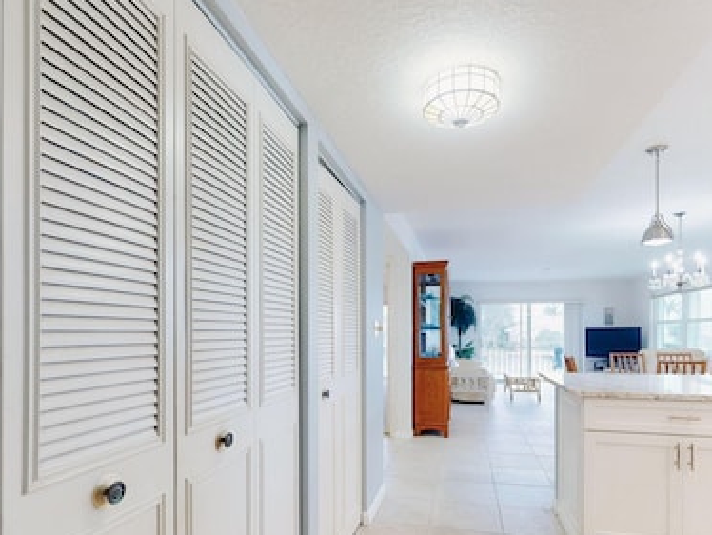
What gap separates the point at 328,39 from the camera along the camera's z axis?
1683 millimetres

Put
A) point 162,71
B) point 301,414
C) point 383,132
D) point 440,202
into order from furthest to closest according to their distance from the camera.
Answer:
1. point 440,202
2. point 383,132
3. point 301,414
4. point 162,71

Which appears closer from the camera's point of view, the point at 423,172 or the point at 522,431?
the point at 423,172

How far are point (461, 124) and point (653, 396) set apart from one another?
1783 millimetres

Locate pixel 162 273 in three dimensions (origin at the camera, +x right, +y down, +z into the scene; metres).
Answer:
(-0.44, 0.02, 1.11)

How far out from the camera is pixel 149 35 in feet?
3.80

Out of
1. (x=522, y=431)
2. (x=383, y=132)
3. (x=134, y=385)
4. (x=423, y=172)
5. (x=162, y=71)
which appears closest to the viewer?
(x=134, y=385)

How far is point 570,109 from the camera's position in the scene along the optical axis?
214 centimetres

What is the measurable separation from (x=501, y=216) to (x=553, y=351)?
289 inches

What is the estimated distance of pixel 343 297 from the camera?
2.73 metres

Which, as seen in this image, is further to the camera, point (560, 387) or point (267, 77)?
point (560, 387)

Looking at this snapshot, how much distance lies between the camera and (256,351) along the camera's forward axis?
1.57m

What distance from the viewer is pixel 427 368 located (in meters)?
5.73

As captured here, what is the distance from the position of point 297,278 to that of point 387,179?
1.30 meters

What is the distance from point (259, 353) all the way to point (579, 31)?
146 cm

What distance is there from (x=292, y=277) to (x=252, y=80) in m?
0.70

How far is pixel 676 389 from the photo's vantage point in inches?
102

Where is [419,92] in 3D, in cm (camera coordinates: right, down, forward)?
(26, -67, 200)

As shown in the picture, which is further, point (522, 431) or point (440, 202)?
point (522, 431)

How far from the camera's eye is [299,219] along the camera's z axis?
2043mm

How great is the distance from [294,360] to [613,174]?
129 inches

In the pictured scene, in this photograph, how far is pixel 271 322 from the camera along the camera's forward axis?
5.69ft

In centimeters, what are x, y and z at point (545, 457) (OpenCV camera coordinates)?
(191, 193, 454)
